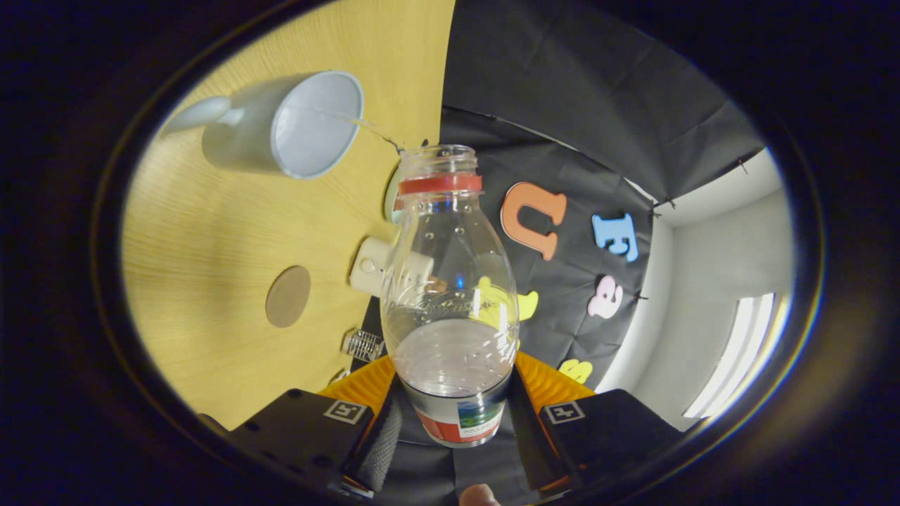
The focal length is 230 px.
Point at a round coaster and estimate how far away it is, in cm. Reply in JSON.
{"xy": [288, 296], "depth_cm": 26.7}
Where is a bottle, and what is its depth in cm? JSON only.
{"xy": [450, 294], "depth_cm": 8.6}
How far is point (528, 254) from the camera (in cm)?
93.8
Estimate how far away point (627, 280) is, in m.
1.112
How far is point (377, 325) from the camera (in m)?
0.790
